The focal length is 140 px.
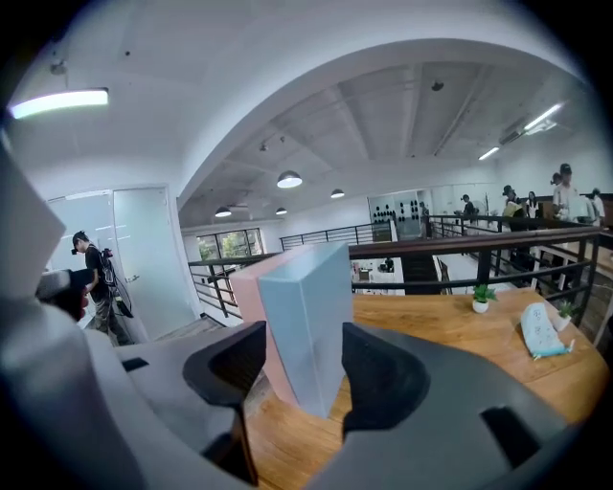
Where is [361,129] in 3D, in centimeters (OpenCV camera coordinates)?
(147.9, -322.4, 300.8)

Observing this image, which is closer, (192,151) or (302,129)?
(192,151)

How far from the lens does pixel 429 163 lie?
13.114ft

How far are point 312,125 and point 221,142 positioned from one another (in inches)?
103.61

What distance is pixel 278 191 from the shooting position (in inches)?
248.79

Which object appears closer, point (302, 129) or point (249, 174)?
point (302, 129)

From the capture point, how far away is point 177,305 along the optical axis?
1824 mm

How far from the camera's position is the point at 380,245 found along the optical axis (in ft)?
2.285

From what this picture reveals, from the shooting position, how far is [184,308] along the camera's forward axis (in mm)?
1908

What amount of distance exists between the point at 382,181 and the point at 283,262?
6584 millimetres

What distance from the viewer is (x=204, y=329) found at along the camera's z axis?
174.8 cm

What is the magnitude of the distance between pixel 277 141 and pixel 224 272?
512.7cm

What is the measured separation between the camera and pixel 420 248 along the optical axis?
581mm

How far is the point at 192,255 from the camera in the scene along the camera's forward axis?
14.974ft

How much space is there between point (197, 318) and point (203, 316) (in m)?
0.107

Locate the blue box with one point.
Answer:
[301, 317]

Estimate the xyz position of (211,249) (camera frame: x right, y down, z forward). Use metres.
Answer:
(-3.980, -0.102, 5.491)

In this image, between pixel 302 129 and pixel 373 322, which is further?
pixel 302 129
